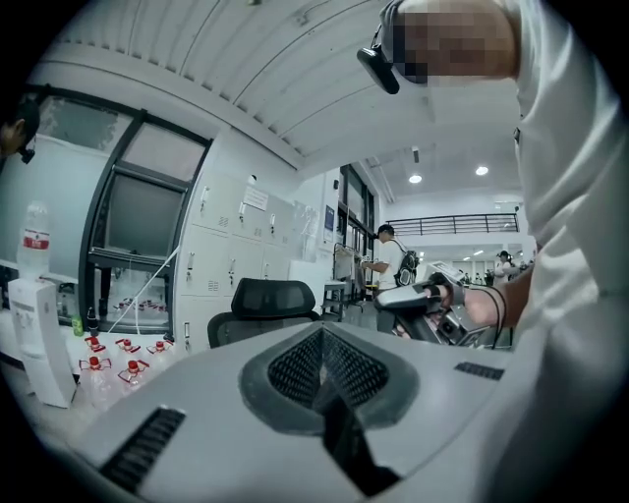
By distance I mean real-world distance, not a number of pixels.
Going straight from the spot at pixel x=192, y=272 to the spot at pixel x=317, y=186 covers 2.38 metres.
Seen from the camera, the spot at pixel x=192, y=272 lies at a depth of 0.77 metres.
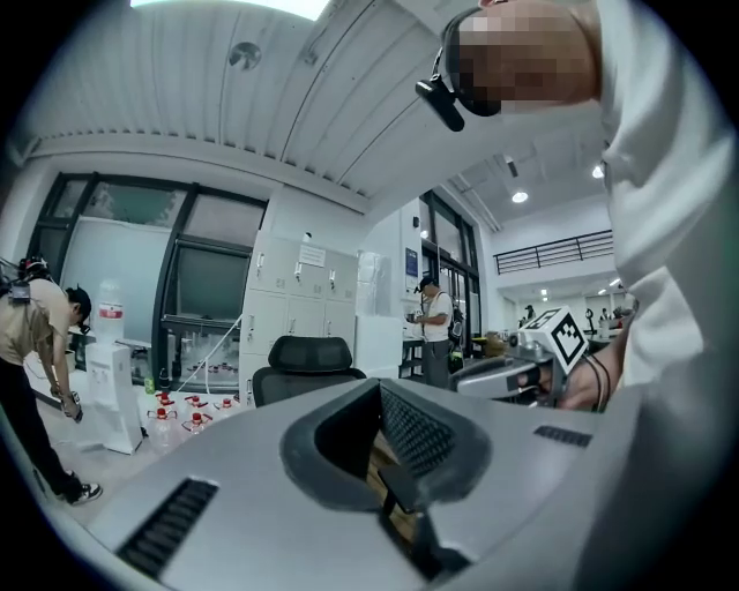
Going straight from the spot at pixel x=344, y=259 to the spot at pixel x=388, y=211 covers 1.09 metres.
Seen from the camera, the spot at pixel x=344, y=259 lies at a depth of 1.56 metres.
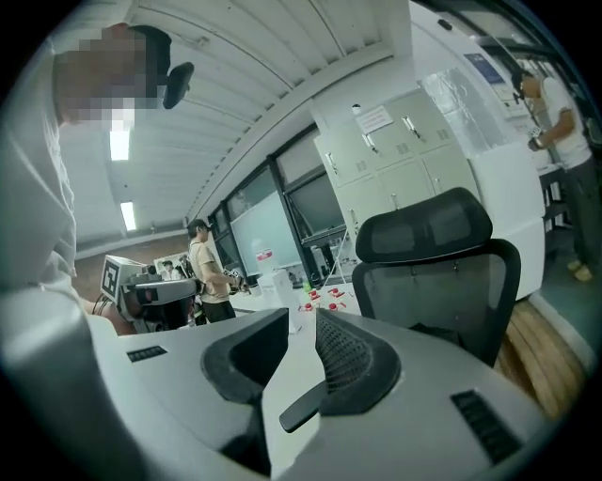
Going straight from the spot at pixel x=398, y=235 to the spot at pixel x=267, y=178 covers 2.33 metres.
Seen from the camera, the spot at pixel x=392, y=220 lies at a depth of 0.39 metres.
